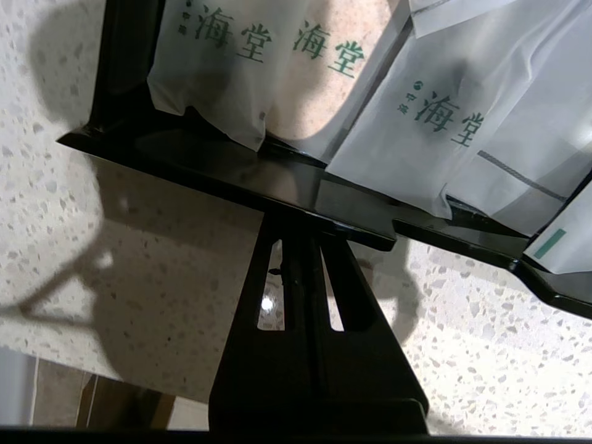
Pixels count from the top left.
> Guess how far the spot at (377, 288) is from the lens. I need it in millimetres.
About 163 mm from the camera.
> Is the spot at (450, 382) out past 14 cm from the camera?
Yes.
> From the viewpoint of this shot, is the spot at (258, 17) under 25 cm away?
Yes.
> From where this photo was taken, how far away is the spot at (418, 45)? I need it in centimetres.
That's 11.5 cm.
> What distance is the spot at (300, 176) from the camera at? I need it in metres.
The spot at (300, 176) sits about 0.120 m away.
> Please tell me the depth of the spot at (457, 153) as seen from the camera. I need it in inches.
About 5.0 in.
